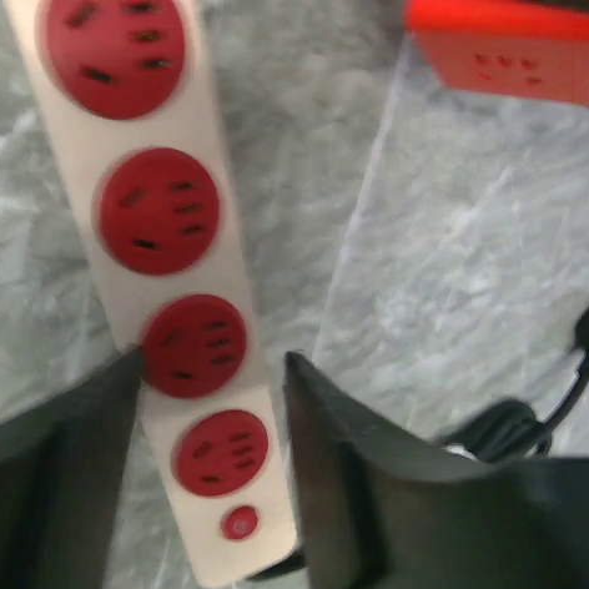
Input: Pick the item nearer the photo's left edge: the red cube adapter located at (522,49) or the beige power strip located at (120,69)?
[a] the red cube adapter [b] the beige power strip
Output: [b] the beige power strip
Input: Which side of the beige power strip located at (120,69) needs a block so the red cube adapter located at (522,49) can't slide sideways into it, left or right, from the camera's view?
[a] right [b] left
Output: [a] right
